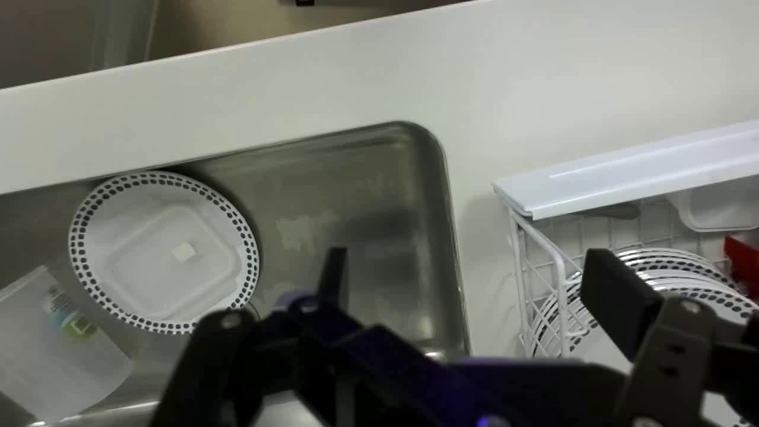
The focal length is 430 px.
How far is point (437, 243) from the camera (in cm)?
61.3
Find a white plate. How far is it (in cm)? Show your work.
Pixel: (164, 251)
Edge pixels: (85, 287), (239, 212)
Size in the image = √((239 - 85)² + (287 - 212)²) = 171 px
True size ≈ 26.1 cm
Distance from the camera = focal length · true size / size in the image = 430 · 26.1 / 171 = 65.6 cm
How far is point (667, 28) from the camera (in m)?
0.468
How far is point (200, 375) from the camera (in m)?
0.089
